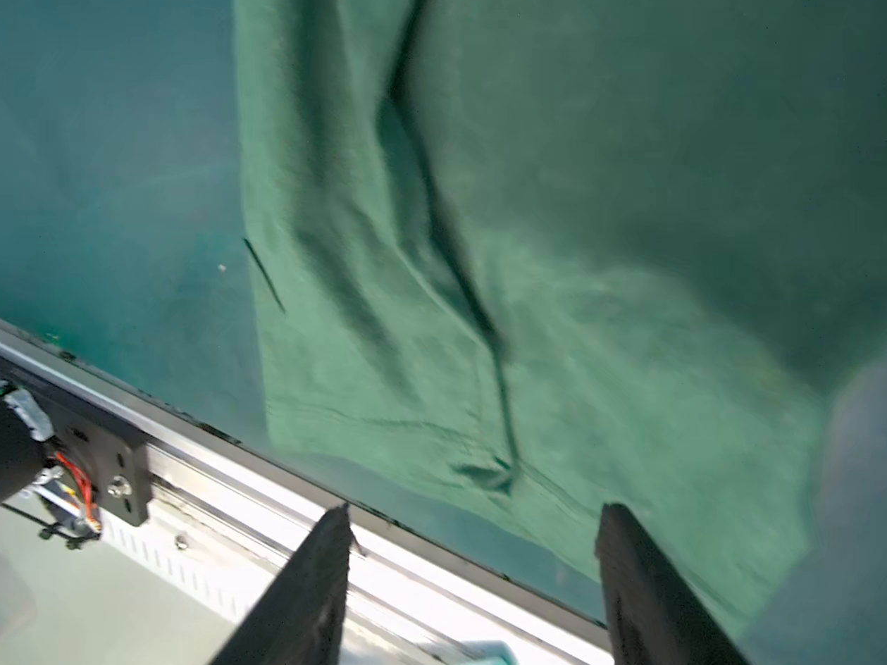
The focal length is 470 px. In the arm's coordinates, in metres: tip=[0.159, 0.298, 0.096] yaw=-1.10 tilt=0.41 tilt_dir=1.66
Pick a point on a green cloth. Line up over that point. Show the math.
Green cloth: pixel (644, 128)
Going straight down, the gripper lands at: (548, 350)
Gap right in the picture ≈ 0.024 m
Gap up in the picture ≈ 0.072 m
Picture right, in the arm's axes = (cos(yaw), sin(yaw)) = (cos(-1.10), sin(-1.10)) = (0.454, -0.891)
Picture up, in the arm's axes = (-sin(yaw), cos(yaw)) = (0.891, 0.454)
Move = gap right × picture right + gap up × picture up = 0.024 × (0.454, -0.891) + 0.072 × (0.891, 0.454) = (0.075, 0.011) m
Goal = tip + move = (0.159, 0.298) + (0.075, 0.011) = (0.234, 0.309) m
Distance to move = √(0.075² + 0.011²) = 0.076 m
Lined up already (within 0.02 m)? 0.076 ≥ 0.02, so no
